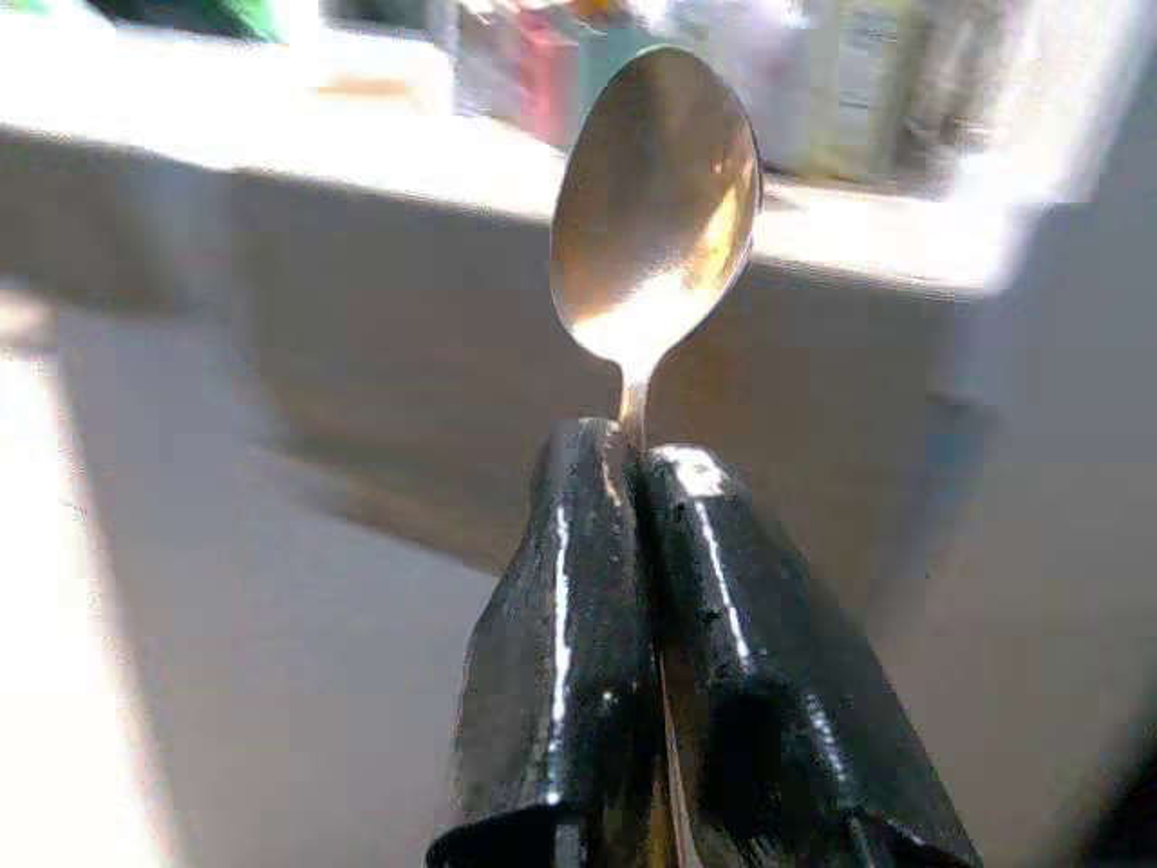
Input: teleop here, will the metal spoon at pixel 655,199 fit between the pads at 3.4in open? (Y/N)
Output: Y
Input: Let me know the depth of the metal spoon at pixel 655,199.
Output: ~12.6cm
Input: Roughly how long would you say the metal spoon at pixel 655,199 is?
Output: ~5.5cm
